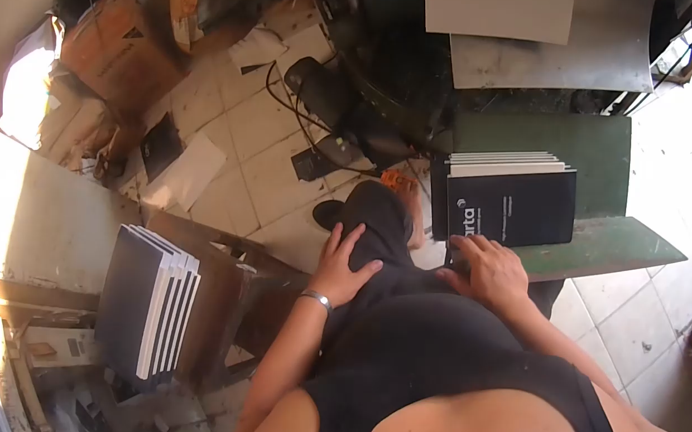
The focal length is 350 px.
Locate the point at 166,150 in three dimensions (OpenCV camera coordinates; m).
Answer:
(-0.796, -0.269, 1.353)

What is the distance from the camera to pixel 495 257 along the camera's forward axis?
18.58 inches

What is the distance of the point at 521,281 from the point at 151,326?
602mm

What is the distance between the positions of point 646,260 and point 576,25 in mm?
464

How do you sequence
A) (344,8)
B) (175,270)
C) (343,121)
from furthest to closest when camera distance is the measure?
(343,121) > (344,8) > (175,270)

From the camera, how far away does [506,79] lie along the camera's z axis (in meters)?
0.54

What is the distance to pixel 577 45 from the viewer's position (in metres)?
0.48

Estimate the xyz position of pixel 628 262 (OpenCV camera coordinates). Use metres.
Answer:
(0.486, 0.093, 0.452)

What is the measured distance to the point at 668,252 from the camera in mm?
431

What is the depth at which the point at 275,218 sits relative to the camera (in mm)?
1203

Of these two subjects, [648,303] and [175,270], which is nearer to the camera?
[175,270]

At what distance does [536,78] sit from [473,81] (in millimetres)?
121

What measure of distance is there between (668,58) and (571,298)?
1.12 m

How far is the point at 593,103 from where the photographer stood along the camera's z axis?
2.558ft

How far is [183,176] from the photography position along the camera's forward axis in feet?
4.35

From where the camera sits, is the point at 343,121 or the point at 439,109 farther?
the point at 343,121

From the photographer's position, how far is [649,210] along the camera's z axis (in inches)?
33.82

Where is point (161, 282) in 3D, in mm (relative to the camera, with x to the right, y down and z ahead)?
(-313, 114, 514)

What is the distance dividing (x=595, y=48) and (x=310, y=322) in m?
0.70

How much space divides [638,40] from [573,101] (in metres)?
0.38

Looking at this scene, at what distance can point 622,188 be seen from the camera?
23.61 inches

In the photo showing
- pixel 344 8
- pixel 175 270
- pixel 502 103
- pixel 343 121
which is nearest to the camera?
pixel 175 270
